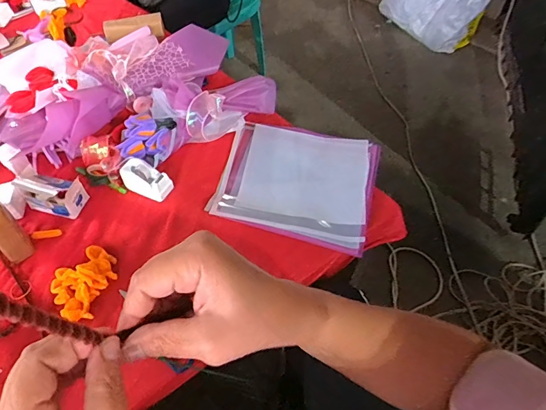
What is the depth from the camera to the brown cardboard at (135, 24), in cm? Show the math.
Edge pixels: (103, 32), (163, 25)
Real size parallel to the image plane ≈ 15.9 cm
Size in pixels = sqrt((163 - 103)^2 + (32 - 25)^2) = 60 px
Focal length ≈ 400 px
Depth = focal length * real size / size in pixels = 400 * 15.9 / 60 = 106.0 cm
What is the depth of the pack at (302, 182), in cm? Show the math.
Edge pixels: (227, 160), (370, 201)
Real size parallel to the image plane ≈ 28.9 cm
Size in pixels = sqrt((370 - 227)^2 + (201 - 160)^2) = 149 px
Depth = focal length * real size / size in pixels = 400 * 28.9 / 149 = 77.6 cm
